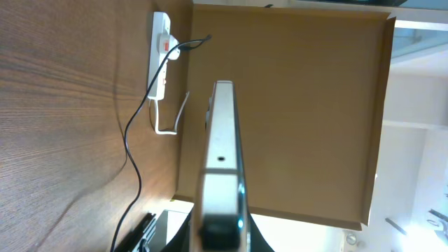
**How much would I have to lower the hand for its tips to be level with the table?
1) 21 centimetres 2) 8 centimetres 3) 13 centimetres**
1)

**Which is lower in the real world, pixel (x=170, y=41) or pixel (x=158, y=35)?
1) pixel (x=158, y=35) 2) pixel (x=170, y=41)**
1)

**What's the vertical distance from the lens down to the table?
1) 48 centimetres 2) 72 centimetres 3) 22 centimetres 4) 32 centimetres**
3)

